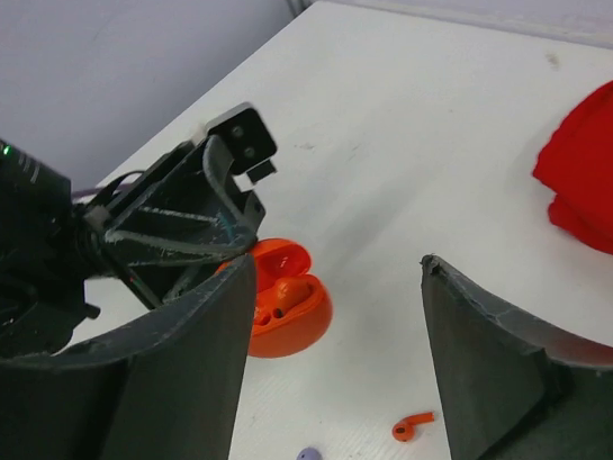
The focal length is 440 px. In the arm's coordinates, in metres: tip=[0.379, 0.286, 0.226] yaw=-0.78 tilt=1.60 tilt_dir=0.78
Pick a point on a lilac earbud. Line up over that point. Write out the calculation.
Lilac earbud: pixel (307, 459)
Going straight down, the gripper lands at: (436, 427)
Gap right in the image ≈ -0.092 m
Gap up in the image ≈ -0.016 m
Image right, in the arm's axes = (cos(yaw), sin(yaw)) = (cos(-0.78), sin(-0.78)) = (0.711, -0.703)
Image up, in the arm's axes = (-sin(yaw), cos(yaw)) = (0.703, 0.711)
Move = gap right · image right + gap up · image up = -0.092 · (0.711, -0.703) + (-0.016) · (0.703, 0.711) = (-0.077, 0.053) m
New position = tip + move = (0.379, 0.286) + (-0.077, 0.053) = (0.302, 0.339) m
Distance to move = √((-0.077)² + 0.053²) = 0.093 m
Lined up to begin with (within 0.02 m)? 0.093 ≥ 0.02, so no
